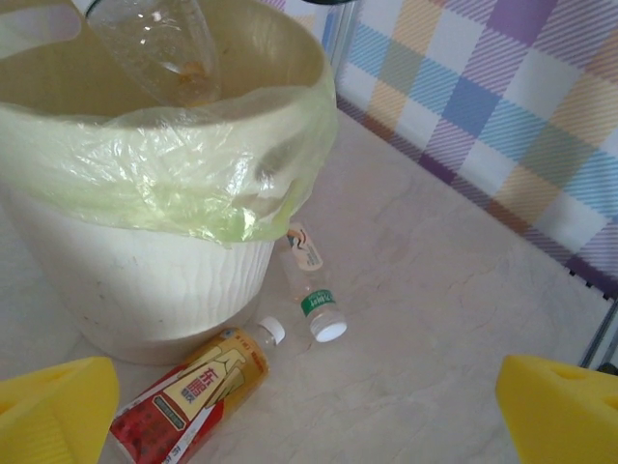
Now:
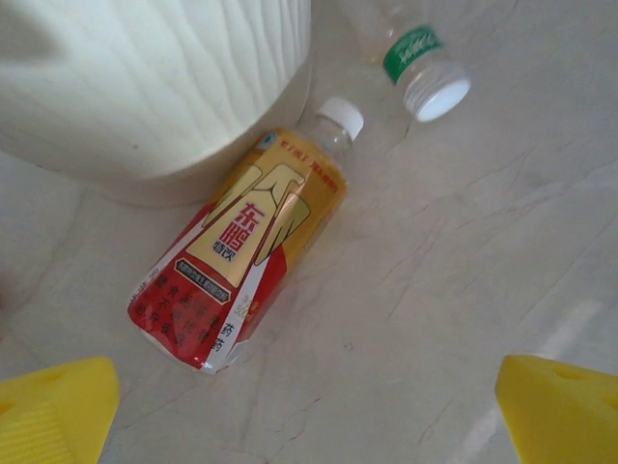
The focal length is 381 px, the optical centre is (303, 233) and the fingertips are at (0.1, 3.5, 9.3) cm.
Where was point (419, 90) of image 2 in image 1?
[319, 323]
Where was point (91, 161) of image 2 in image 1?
[127, 323]
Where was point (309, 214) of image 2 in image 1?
[243, 383]
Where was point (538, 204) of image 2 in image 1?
[382, 407]
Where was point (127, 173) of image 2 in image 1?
[140, 334]
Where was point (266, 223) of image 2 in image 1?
[218, 382]
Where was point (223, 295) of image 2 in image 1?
[180, 424]
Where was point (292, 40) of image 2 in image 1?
[255, 283]
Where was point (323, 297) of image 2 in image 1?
[237, 450]
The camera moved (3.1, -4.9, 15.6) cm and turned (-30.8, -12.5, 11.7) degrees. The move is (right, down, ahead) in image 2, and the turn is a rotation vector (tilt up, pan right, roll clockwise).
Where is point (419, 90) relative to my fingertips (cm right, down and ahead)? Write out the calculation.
In image 1: (319, 323)
Lens distortion: small, but the shift is too small to rely on once the turn is undone
Depth by eye ≈ 24.1 cm
Right of the camera = (x − centre x) × depth ÷ focal length = (419 − 303) × 24.1 ÷ 381 = 7.3 cm
Down from the camera = (y − centre y) × depth ÷ focal length = (90 − 233) × 24.1 ÷ 381 = -9.0 cm
From the fingertips = (right, down, depth) − fingertips = (7.3, -9.0, 24.1) − (0.1, 3.5, 9.3) = (7.2, -12.5, 14.8) cm
Between the fingers? no
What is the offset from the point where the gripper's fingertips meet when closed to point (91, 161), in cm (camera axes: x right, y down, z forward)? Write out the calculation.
In image 1: (127, 323)
Lens distortion: small
With the camera's turn undone = (127, 323) rotated by (30.8, 12.5, -11.7) degrees = (220, 139)
Disparity in x = 220 − 91 = 129 px
Pixels from centre = 220 − 303 = -83 px
Depth = (focal length × move right − pixels from centre × move ahead) ÷ disparity = (381 × 3.1 − (-83) × 15.6) ÷ 129 = (1181.1 − (-1294.8)) ÷ 129 = 2475.9 ÷ 129 = 19.2 cm
Right of the camera ≈ -10.9 cm
Down from the camera ≈ -3.6 cm
From the fingertips = (right, down, depth) − fingertips = (-10.9, -3.6, 19.2) − (0.1, 3.5, 9.3) = (-11.0, -7.1, 9.9) cm
Between the fingers? no
